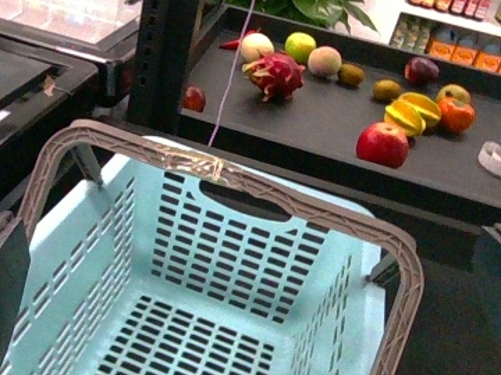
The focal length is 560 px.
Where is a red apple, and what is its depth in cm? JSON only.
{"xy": [382, 145], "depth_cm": 106.5}
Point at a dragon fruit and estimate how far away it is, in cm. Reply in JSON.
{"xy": [276, 72], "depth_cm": 124.2}
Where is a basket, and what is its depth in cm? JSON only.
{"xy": [189, 325], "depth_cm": 65.8}
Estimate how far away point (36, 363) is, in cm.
47.5
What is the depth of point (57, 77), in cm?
85.1
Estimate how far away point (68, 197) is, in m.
0.498
